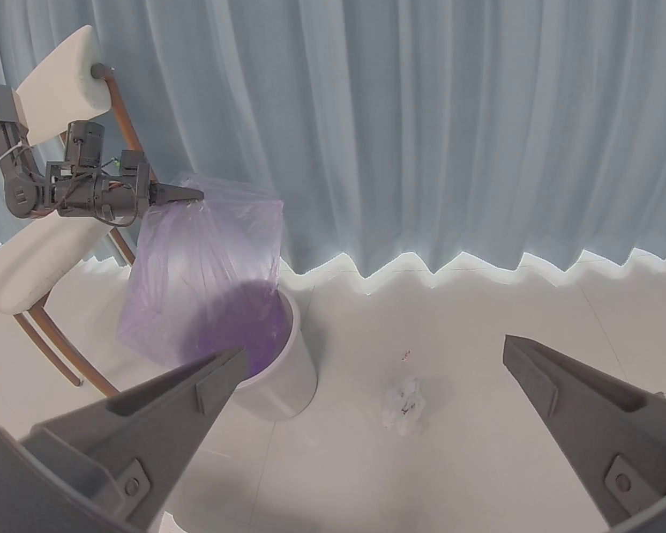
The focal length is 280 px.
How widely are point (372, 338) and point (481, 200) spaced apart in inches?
17.75

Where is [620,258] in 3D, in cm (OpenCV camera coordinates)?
(91.6, 2.2, 61.3)

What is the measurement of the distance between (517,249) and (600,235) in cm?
27.7

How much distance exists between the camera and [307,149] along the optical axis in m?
0.635

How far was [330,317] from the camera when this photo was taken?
763 mm

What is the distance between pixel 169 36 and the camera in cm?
43.0

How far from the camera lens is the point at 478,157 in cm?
55.7

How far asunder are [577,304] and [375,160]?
2.276 ft

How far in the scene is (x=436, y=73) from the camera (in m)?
0.414

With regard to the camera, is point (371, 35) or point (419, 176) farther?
point (419, 176)

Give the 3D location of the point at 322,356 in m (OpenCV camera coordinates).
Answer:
(-0.029, 0.219, 0.682)

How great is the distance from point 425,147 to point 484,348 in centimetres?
49.6

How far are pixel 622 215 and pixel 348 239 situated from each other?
814mm

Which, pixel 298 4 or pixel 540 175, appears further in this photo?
pixel 540 175

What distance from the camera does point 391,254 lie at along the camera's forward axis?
0.827 meters

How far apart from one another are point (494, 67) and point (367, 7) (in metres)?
0.276

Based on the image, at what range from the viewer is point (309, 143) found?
62.8 cm

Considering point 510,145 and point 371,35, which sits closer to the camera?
point 371,35

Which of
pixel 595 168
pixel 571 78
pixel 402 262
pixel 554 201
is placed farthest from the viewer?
pixel 402 262

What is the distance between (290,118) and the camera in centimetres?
56.9

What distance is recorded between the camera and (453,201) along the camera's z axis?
61.6cm

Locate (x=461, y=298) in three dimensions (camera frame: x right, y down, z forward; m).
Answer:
(0.350, 0.098, 0.723)

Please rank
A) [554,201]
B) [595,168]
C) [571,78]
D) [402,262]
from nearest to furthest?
[571,78] → [595,168] → [554,201] → [402,262]
